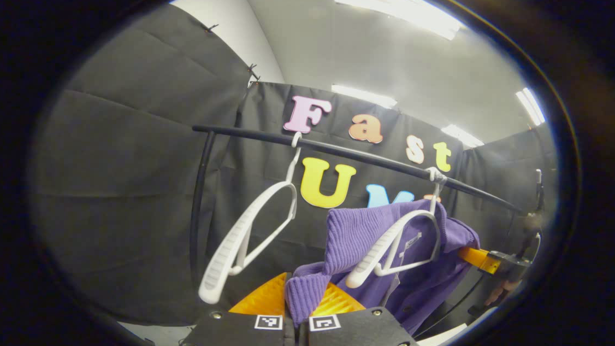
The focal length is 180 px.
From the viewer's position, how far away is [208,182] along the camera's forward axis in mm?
907

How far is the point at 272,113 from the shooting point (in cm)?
118.7

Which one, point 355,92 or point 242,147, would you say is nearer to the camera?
point 242,147

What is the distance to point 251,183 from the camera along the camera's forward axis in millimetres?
1026

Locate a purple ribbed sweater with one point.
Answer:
(356, 235)

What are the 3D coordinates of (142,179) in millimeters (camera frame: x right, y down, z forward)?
(-727, 14, 512)

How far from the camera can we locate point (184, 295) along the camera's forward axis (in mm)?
610

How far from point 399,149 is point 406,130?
9.33 inches

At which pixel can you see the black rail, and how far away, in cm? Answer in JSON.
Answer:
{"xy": [356, 156], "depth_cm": 34.6}

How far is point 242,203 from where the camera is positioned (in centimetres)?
98.3

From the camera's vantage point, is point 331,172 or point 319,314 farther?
point 331,172

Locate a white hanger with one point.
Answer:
[400, 246]

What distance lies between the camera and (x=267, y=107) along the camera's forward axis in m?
1.195

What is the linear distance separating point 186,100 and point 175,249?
0.939m

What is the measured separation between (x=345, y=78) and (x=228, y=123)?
244.8 cm

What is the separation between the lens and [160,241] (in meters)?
0.577

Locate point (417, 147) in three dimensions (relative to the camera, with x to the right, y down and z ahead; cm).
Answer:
(86.8, -23.5, 116.3)

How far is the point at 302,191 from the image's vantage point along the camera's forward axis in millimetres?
1046

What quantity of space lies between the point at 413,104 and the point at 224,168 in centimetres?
324.3

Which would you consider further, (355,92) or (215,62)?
(355,92)
